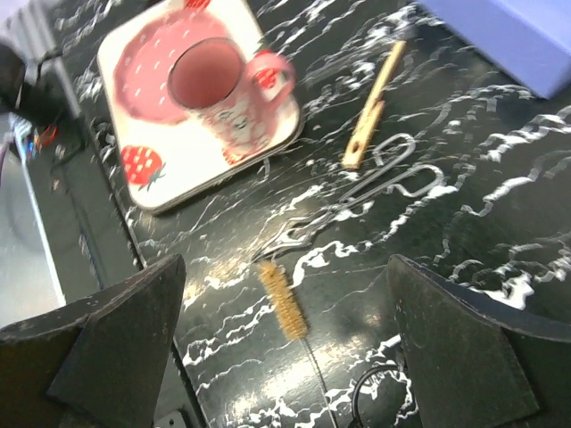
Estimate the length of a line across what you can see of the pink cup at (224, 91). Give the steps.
True size ≈ 12.9 cm
Endpoints: (171, 69), (276, 113)
Size in the image = √((276 − 171)² + (113 − 69)²) = 114 px
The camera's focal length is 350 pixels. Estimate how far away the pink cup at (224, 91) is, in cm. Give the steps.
Distance from the camera = focal length × true size ÷ size in the image = 350 × 12.9 ÷ 114 = 39.6 cm
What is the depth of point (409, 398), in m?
0.340
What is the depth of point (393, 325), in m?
0.362
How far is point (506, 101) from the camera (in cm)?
39.2
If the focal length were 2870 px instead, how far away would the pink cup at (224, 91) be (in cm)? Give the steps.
Distance from the camera = focal length × true size ÷ size in the image = 2870 × 12.9 ÷ 114 = 324.8 cm
